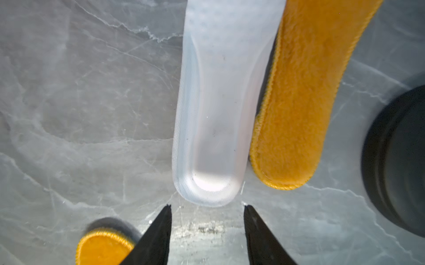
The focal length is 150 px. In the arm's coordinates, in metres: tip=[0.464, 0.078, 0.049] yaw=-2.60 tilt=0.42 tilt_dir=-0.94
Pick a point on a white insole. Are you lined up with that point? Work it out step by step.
White insole: at (218, 103)
Where the gripper would land: (210, 190)
Gap right in the image ≈ 0.006 m
Gap up in the image ≈ 0.071 m
Image right, in the arm's axes = (cos(yaw), sin(yaw)) = (cos(-2.60), sin(-2.60)) = (-0.857, -0.516)
Image up, in the arm's axes = (-sin(yaw), cos(yaw)) = (0.516, -0.857)
Move = gap right × image right + gap up × image up = 0.006 × (-0.857, -0.516) + 0.071 × (0.516, -0.857) = (0.031, -0.064) m
Target = tip + move = (0.464, 0.078) + (0.031, -0.064) = (0.495, 0.014) m
Distance to move = √(0.031² + (-0.064)²) = 0.071 m
Lined up (within 0.02 m)? 0.071 ≥ 0.02, so no
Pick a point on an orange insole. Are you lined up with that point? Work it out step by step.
Orange insole: at (304, 103)
Where the gripper would land: (210, 190)
Gap right in the image ≈ 0.072 m
Gap up in the image ≈ 0.069 m
Image right, in the arm's axes = (cos(yaw), sin(yaw)) = (cos(-2.60), sin(-2.60)) = (-0.857, -0.516)
Image up, in the arm's axes = (-sin(yaw), cos(yaw)) = (0.516, -0.857)
Move = gap right × image right + gap up × image up = 0.072 × (-0.857, -0.516) + 0.069 × (0.516, -0.857) = (-0.026, -0.096) m
Target = tip + move = (0.464, 0.078) + (-0.026, -0.096) = (0.438, -0.018) m
Distance to move = √((-0.026)² + (-0.096)²) = 0.099 m
Lined up (within 0.02 m)? 0.099 ≥ 0.02, so no
